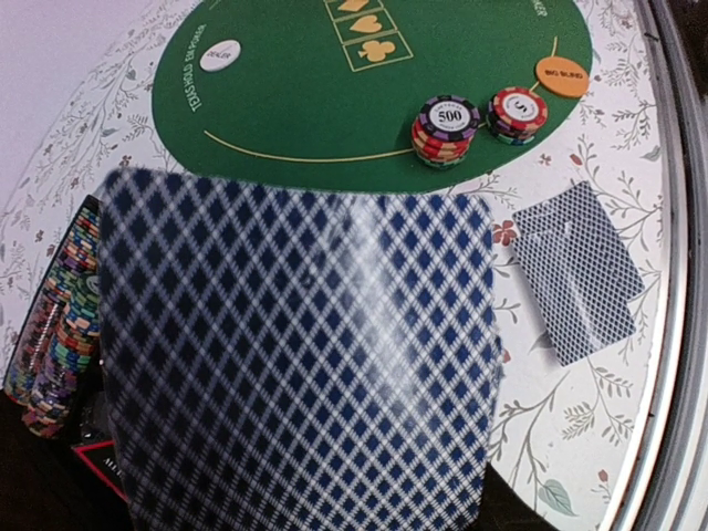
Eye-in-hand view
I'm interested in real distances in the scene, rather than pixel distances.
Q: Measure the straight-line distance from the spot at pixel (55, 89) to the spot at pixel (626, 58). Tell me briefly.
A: Somewhere around 700 mm.
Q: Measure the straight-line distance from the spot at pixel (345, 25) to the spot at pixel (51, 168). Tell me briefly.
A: Somewhere around 391 mm.
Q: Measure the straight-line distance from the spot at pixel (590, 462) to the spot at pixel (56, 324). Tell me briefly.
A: Somewhere around 377 mm.
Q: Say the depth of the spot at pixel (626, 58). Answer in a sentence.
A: The depth is 259 mm.
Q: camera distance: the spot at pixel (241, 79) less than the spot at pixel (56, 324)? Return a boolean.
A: false
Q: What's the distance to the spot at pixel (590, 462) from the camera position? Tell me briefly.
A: Approximately 171 mm.
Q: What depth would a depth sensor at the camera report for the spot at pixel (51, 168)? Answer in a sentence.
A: I'd say 361 mm.
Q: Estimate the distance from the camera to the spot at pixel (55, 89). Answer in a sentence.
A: The camera is 385 mm from the spot at pixel (55, 89).
